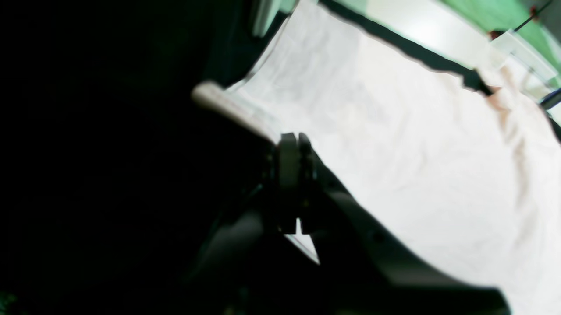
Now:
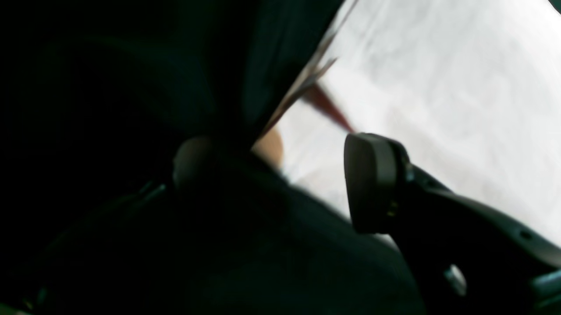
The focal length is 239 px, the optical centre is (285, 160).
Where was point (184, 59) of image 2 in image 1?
[165, 84]
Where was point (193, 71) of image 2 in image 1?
[170, 91]
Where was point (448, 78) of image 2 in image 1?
[326, 101]
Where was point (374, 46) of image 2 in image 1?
[283, 82]
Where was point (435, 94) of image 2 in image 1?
[318, 110]
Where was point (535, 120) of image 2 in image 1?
[375, 125]
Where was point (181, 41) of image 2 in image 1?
[163, 74]
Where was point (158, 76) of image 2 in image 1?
[149, 93]
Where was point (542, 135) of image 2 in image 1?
[379, 133]
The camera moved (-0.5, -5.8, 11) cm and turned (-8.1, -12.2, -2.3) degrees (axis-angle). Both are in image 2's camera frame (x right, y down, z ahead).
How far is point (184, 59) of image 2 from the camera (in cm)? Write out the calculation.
Match in image 1: (165, 84)
Lens distortion: small
Corrected for the turn = (165, 84) rotated by (8.1, 12.2, 2.3) degrees = (222, 49)
Parallax in x = 222 - 184 = 38 px
Pixels from centre = 222 - 285 = -63 px
Depth = (focal length × move right - pixels from centre × move ahead) / parallax = (239 × (-0.5) - (-63) × 11) / 38 = (-119.5 - (-693)) / 38 = 573.5 / 38 = 15.1 cm
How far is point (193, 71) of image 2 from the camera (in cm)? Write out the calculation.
Match in image 1: (170, 91)
Lens distortion: small
Corrected for the turn = (170, 91) rotated by (8.1, 12.2, 2.3) degrees = (227, 56)
Parallax in x = 227 - 193 = 34 px
Pixels from centre = 227 - 285 = -58 px
Depth = (focal length × move right - pixels from centre × move ahead) / parallax = (239 × (-0.5) - (-58) × 11) / 34 = (-119.5 - (-638)) / 34 = 518.5 / 34 = 15.2 cm
